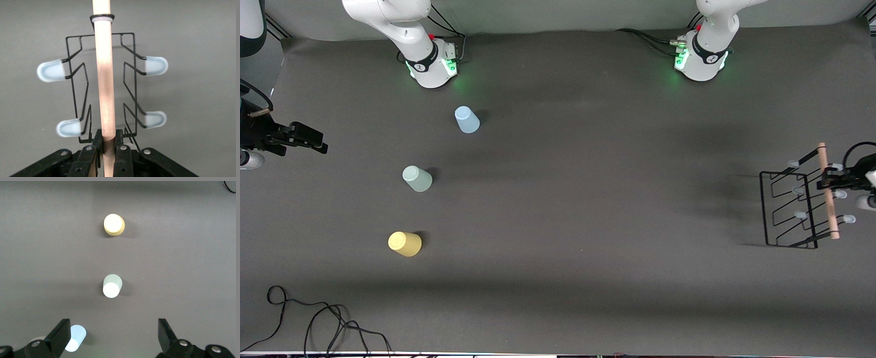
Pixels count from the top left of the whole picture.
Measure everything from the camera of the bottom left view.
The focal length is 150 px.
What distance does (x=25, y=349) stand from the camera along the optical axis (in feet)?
0.334

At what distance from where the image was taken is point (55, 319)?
2.075 feet

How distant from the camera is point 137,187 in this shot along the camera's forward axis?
52.3cm

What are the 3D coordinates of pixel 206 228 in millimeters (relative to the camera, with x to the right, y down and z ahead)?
(325, -152, 542)

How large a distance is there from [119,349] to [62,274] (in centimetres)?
40.7

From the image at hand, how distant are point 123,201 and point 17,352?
530 mm

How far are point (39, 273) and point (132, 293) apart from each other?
0.380m

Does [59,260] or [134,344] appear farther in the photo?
[134,344]

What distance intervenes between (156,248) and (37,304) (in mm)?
533

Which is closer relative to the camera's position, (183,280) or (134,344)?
(183,280)

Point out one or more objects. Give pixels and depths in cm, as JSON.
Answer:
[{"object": "blue cup", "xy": [76, 338], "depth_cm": 56.8}]

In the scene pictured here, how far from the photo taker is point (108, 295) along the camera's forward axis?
19.91 inches

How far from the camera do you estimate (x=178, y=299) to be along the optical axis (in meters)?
0.599

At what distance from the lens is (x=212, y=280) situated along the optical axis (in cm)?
57.9

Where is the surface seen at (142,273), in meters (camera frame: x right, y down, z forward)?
(0.095, 0.015, 0.582)

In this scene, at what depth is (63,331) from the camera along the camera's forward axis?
136 mm

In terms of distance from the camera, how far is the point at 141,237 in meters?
0.555
